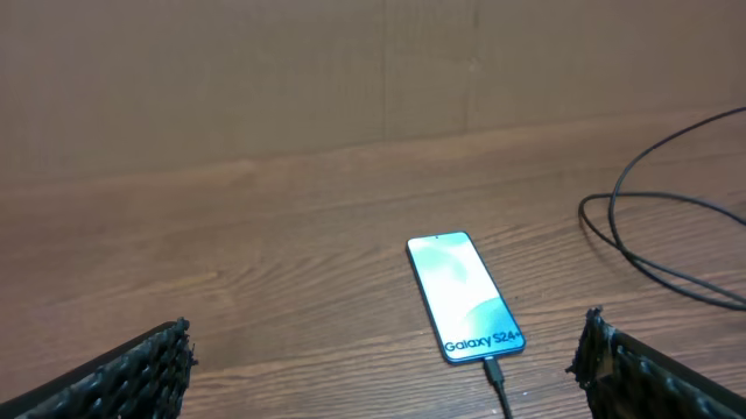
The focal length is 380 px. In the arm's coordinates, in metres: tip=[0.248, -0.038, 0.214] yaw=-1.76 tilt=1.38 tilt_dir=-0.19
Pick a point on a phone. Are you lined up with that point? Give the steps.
Phone: at (478, 331)
Spot straight below the gripper: below the picture
Offset right in the picture ≈ 0.093 m
Offset up in the picture ≈ 0.152 m
Picture right, in the arm's axes = (cos(yaw), sin(yaw)) = (cos(-1.76), sin(-1.76)) = (-0.188, -0.982)
Picture up, in the arm's axes = (-sin(yaw), cos(yaw)) = (0.982, -0.188)
Move = offset right × picture right + offset up × picture up = 0.093 × (-0.188, -0.982) + 0.152 × (0.982, -0.188) = (0.132, -0.120) m
Goal = tip + move = (0.248, -0.038) + (0.132, -0.120) = (0.380, -0.158) m
Length of the move = √(0.132² + (-0.120)²) = 0.178 m
Lined up (within 0.02 m)? 0.178 ≥ 0.02, so no
